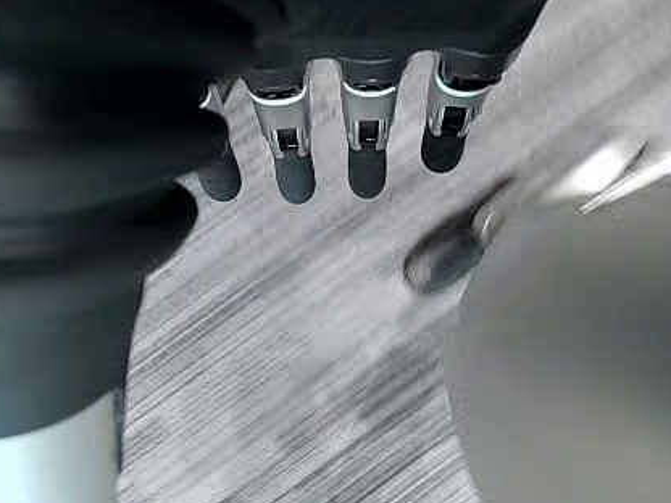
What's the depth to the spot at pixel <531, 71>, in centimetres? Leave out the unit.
55.7

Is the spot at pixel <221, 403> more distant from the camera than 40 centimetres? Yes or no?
Yes

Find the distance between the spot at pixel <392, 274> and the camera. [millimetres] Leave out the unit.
606

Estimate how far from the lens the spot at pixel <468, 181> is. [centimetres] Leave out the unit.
58.1

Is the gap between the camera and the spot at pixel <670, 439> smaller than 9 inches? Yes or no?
Yes

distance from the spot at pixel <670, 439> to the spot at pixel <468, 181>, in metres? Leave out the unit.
0.486

